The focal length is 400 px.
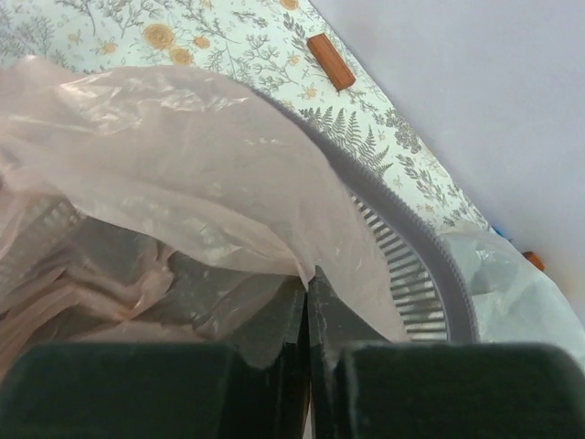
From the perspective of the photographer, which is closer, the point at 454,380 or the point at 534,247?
the point at 454,380

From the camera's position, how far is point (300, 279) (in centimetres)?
12.4

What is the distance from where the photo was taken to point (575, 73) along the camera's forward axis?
0.405 metres

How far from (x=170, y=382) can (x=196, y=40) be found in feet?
1.953

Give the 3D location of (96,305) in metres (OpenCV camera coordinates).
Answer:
(-0.096, 0.042, 0.197)

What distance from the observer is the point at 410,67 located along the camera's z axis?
22.03 inches

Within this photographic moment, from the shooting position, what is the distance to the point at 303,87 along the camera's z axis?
22.82 inches

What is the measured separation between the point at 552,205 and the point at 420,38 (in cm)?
28.7

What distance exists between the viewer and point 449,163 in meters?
0.609

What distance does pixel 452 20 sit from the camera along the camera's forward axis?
473mm

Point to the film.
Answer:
(146, 119)

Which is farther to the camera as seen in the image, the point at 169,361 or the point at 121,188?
the point at 121,188

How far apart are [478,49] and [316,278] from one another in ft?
1.526

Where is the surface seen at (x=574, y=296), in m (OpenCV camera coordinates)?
(0.429, 0.118, 0.577)

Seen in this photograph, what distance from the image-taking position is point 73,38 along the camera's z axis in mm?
506

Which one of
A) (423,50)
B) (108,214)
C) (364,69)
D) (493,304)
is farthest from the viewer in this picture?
(364,69)

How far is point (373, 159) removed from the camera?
22.80 inches

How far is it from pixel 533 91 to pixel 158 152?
18.10 inches
